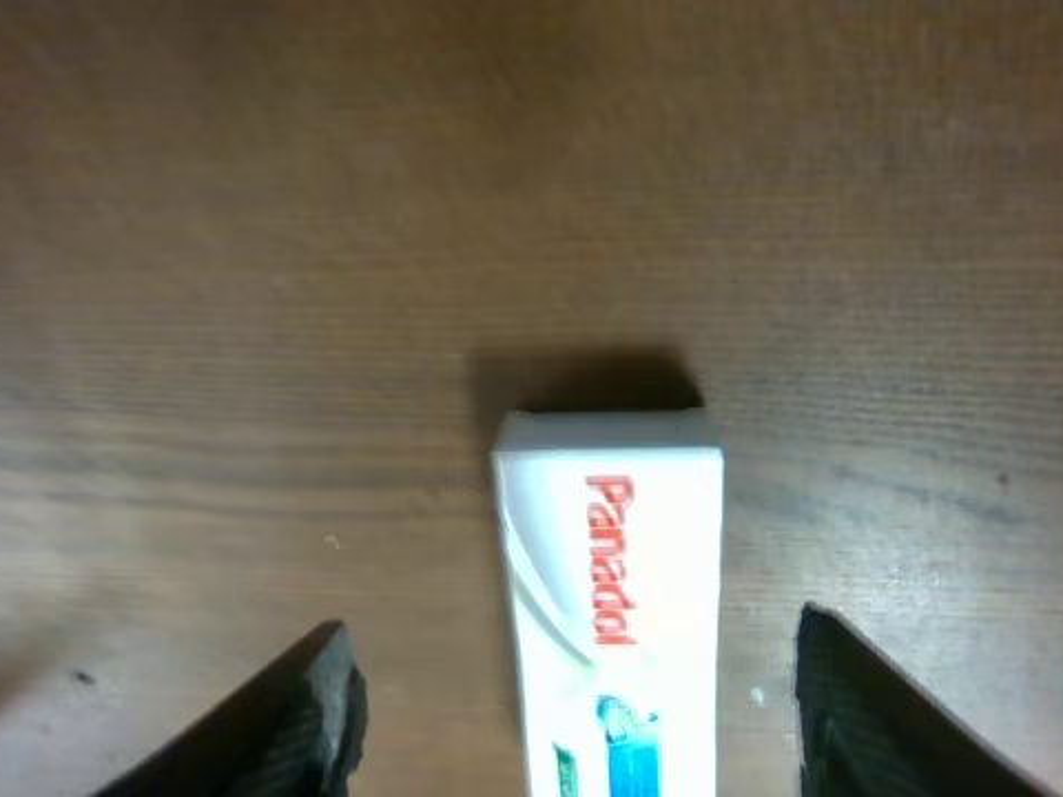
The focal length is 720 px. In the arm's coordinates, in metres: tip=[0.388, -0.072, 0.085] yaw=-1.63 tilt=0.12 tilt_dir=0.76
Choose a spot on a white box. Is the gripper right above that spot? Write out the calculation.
White box: at (607, 477)
Going straight down, the gripper lands at: (573, 443)
Offset right in the image: about 0.008 m
Offset up in the image: about -0.007 m
Image right, in the arm's axes = (cos(yaw), sin(yaw)) = (cos(-1.63), sin(-1.63)) = (-0.059, -0.998)
Image up, in the arm's axes = (-sin(yaw), cos(yaw)) = (0.998, -0.059)
Move = offset right * image right + offset up * image up = 0.008 * (-0.059, -0.998) + (-0.007) * (0.998, -0.059) = (-0.007, -0.008) m
New position = tip + move = (0.388, -0.072) + (-0.007, -0.008) = (0.381, -0.080) m
Length of the move = sqrt((-0.007)^2 + (-0.008)^2) = 0.011 m
Lined up (within 0.02 m)? 0.011 < 0.02, so yes
